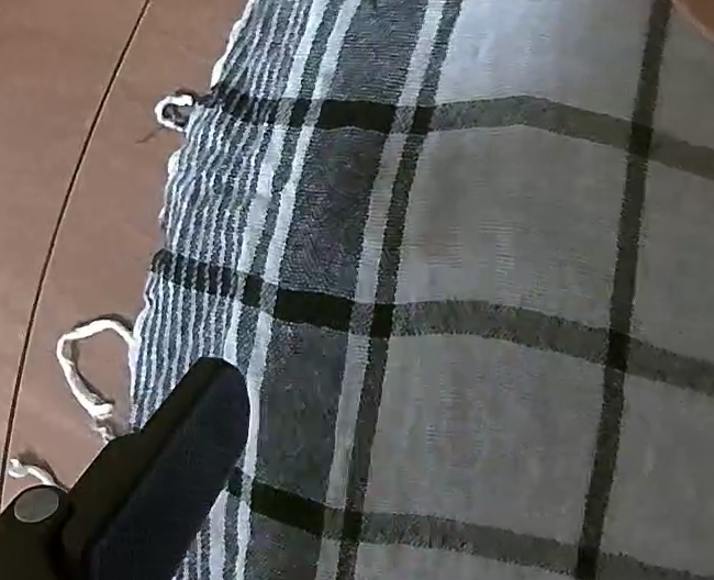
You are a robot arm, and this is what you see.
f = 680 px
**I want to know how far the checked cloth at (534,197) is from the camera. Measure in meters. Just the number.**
0.159

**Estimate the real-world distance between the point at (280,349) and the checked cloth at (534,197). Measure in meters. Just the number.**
0.076

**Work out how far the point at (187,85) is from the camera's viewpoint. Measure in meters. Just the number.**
0.205

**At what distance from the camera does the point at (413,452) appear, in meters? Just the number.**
0.163

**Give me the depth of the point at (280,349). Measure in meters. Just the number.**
0.177

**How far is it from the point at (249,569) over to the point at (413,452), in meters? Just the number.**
0.059

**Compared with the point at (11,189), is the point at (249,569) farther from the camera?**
no

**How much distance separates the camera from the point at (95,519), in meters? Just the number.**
0.077

